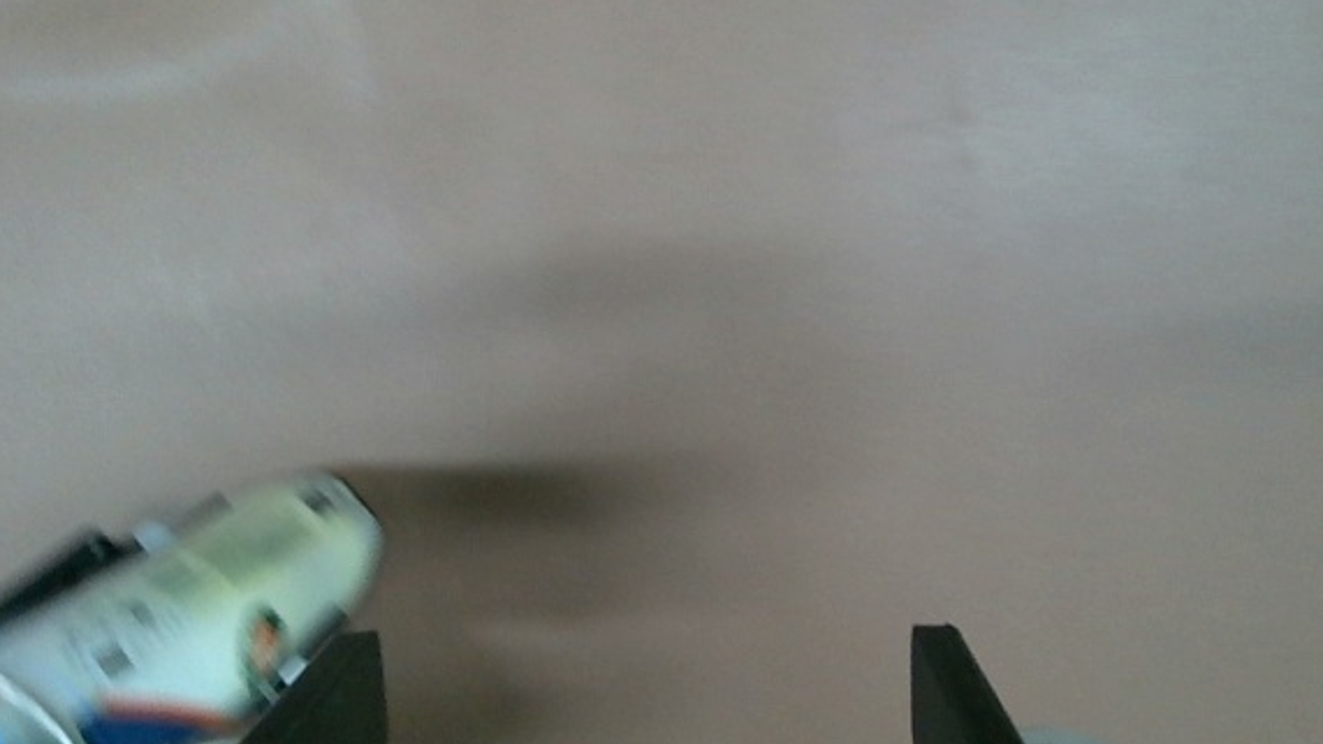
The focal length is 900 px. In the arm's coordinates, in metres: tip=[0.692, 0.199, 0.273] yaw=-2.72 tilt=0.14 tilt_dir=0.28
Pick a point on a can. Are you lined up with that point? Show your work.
Can: pixel (154, 659)
Going straight down, the gripper lands at: (759, 385)
Error right in the picture ≈ -0.189 m
Error up in the picture ≈ -0.064 m
Picture right, in the arm's axes = (cos(yaw), sin(yaw)) = (cos(-2.72), sin(-2.72)) = (-0.912, -0.409)
Picture up, in the arm's axes = (-sin(yaw), cos(yaw)) = (0.409, -0.912)
Move = error right × picture right + error up × picture up = -0.189 × (-0.912, -0.409) + (-0.064) × (0.409, -0.912) = (0.146, 0.136) m
Goal = tip + move = (0.692, 0.199) + (0.146, 0.136) = (0.838, 0.335) m
Length of the move = √(0.146² + 0.136²) = 0.200 m
Lined up (within 0.02 m)? 0.200 ≥ 0.02, so no
